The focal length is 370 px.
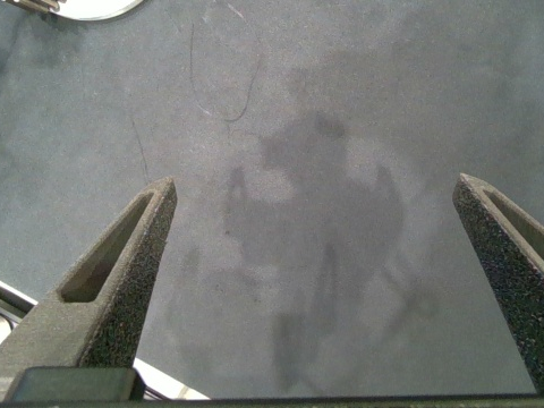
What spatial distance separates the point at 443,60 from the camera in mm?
239

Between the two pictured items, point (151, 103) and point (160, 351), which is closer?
point (151, 103)

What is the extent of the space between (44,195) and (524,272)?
31.5cm

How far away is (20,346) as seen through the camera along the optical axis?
69 mm

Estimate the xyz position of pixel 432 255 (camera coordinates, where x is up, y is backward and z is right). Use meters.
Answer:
(-0.038, -0.266, 0.118)

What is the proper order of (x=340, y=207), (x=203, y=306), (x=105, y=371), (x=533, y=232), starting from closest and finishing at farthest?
1. (x=105, y=371)
2. (x=533, y=232)
3. (x=340, y=207)
4. (x=203, y=306)

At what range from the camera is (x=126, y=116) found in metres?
0.27

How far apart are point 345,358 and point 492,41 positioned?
25.2 cm

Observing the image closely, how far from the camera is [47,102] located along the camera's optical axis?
276mm

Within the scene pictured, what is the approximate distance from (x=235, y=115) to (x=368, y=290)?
0.537 ft

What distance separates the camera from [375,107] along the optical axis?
25.0 cm

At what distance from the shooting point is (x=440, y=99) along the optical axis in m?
0.24

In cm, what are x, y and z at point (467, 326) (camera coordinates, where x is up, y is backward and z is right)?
(-9.4, -27.4, 14.9)

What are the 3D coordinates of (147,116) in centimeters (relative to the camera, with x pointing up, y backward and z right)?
(6.4, -26.9, -9.0)

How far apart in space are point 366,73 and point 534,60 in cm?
10.8

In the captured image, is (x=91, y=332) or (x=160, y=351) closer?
(x=91, y=332)

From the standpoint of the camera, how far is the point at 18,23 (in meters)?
0.27

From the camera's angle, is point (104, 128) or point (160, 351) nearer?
point (104, 128)

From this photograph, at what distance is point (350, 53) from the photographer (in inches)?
9.63

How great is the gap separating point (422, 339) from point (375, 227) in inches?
3.86

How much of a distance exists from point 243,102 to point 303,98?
42 millimetres

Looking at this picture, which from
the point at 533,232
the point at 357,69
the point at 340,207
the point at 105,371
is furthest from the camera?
the point at 340,207

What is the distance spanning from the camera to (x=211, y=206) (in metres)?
0.28
